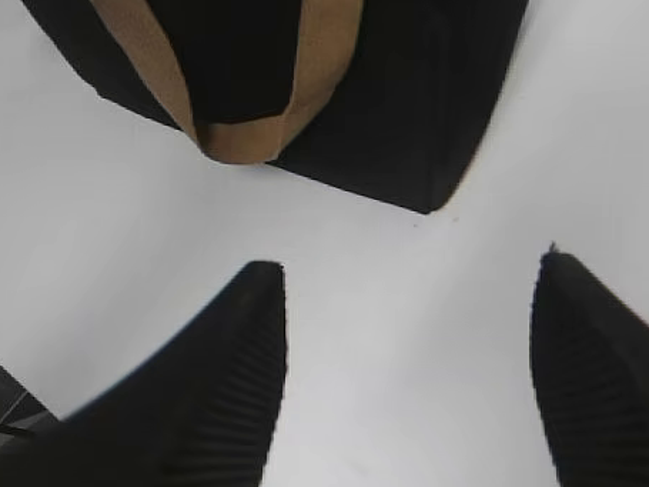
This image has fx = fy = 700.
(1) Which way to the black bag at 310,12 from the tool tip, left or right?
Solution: Left
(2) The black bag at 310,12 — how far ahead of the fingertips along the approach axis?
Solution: 0.200 m
